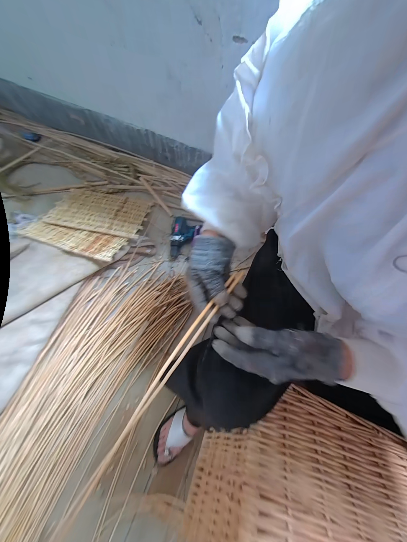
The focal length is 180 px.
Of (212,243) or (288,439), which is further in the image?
(288,439)

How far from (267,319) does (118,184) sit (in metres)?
0.918

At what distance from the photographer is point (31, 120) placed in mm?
983

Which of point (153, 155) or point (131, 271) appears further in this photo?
point (153, 155)

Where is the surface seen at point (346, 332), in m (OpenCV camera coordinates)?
(0.234, 0.100, 0.299)

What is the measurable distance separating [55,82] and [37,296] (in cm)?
86.1

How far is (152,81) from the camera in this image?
0.570 meters

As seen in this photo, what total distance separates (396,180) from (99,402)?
88.6 centimetres

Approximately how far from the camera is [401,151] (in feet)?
0.419

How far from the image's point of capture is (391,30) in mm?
102

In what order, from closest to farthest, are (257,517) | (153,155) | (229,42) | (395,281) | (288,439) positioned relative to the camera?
(395,281), (257,517), (288,439), (229,42), (153,155)

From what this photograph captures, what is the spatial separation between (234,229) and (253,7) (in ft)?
1.679

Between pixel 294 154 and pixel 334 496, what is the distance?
18.84 inches

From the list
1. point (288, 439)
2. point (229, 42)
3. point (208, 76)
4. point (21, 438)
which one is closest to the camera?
point (288, 439)

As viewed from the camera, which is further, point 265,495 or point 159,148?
point 159,148

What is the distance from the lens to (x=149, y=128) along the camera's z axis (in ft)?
2.430

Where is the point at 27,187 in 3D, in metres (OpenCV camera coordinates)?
(-0.861, -0.411, 0.898)

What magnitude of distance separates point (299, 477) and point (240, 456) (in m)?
0.088

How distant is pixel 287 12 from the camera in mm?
164

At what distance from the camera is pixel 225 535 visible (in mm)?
262

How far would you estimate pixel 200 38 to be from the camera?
44.1 centimetres

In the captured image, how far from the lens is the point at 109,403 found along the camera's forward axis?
0.643m

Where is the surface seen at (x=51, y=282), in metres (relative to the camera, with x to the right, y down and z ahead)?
(-0.540, 0.040, 0.655)
